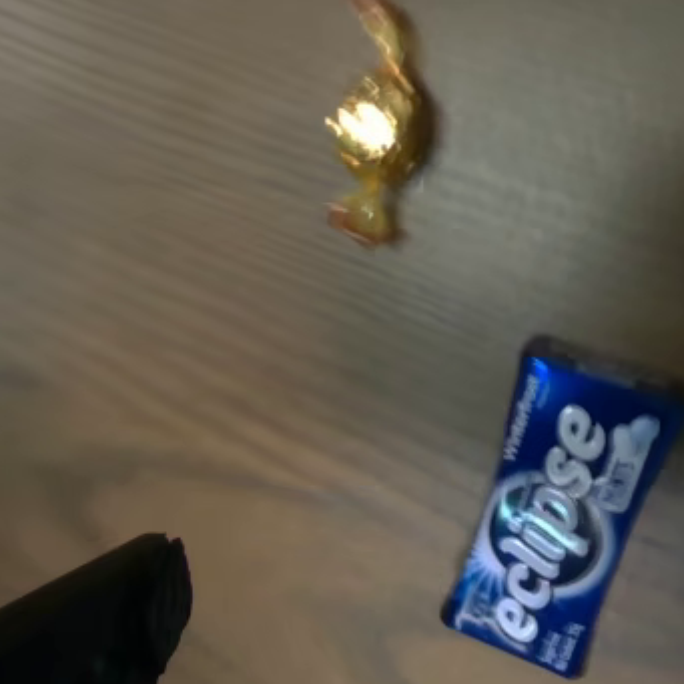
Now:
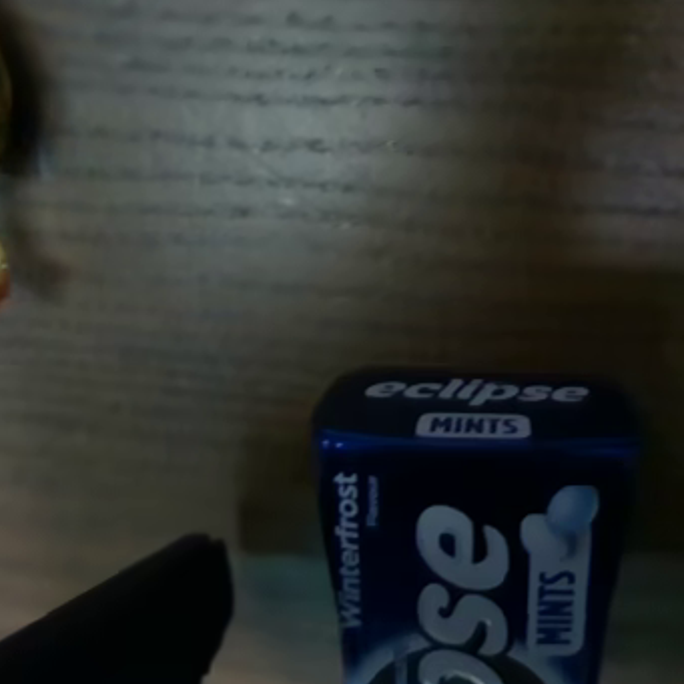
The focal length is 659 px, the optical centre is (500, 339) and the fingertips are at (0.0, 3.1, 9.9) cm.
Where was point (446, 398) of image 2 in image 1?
[592, 361]
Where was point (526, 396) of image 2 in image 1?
[634, 373]
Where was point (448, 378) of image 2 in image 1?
[593, 353]
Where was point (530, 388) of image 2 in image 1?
[640, 369]
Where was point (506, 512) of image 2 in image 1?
[609, 420]
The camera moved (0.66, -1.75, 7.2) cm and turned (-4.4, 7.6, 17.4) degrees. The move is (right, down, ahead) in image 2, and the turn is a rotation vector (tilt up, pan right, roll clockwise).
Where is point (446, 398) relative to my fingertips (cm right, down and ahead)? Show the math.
Same point in image 1: (592, 361)
Lens distortion: small
Corrected for the turn = (592, 361) rotated by (4.4, -7.6, -17.4) degrees = (500, 296)
Disparity in y = 296 − 398 = -102 px
Pixels from centre = 296 − 339 = -43 px
Depth = (focal length × move down − pixels from centre × move ahead) ÷ disparity = (659 × (-1.75) − (-43) × 7.2) ÷ (-102) = (-1153.25 − (-309.6)) ÷ (-102) = -843.65 ÷ (-102) = 8.3 cm
Right of the camera = (x − centre x) × depth ÷ focal length = (446 − 500) × 8.3 ÷ 659 = -0.7 cm
Down from the camera = (y − centre y) × depth ÷ focal length = (398 − 339) × 8.3 ÷ 659 = 0.7 cm
From the fingertips = (right, down, depth) − fingertips = (-0.7, 0.7, 8.3) − (0.0, 3.1, 9.9) = (-0.7, -2.4, -1.6) cm
If I closed now, would that point be between the fingertips? no
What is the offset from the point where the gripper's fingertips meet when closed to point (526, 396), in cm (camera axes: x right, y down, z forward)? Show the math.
Same point in image 1: (634, 373)
Lens distortion: small
Corrected for the turn = (634, 373) rotated by (4.4, -7.6, -17.4) degrees = (543, 295)
Disparity in y = 295 − 396 = -101 px
Pixels from centre = 295 − 339 = -44 px
Depth = (focal length × move down − pixels from centre × move ahead) ÷ disparity = (659 × (-1.75) − (-44) × 7.2) ÷ (-101) = (-1153.25 − (-316.8)) ÷ (-101) = -836.45 ÷ (-101) = 8.3 cm
Right of the camera = (x − centre x) × depth ÷ focal length = (526 − 500) × 8.3 ÷ 659 = 0.3 cm
Down from the camera = (y − centre y) × depth ÷ focal length = (396 − 339) × 8.3 ÷ 659 = 0.7 cm
From the fingertips = (right, down, depth) − fingertips = (0.3, 0.7, 8.3) − (0.0, 3.1, 9.9) = (0.3, -2.4, -1.6) cm
If I closed now, would that point be between the fingertips? no
